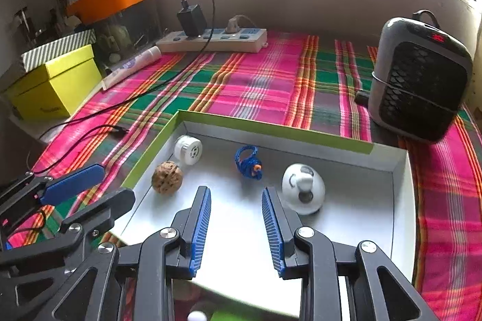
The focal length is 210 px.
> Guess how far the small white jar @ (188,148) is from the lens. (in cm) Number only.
19.9
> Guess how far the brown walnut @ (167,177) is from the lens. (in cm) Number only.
18.0
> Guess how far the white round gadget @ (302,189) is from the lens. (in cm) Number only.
15.7
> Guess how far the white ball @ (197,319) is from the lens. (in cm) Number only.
9.5
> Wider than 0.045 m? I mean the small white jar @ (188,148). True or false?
False
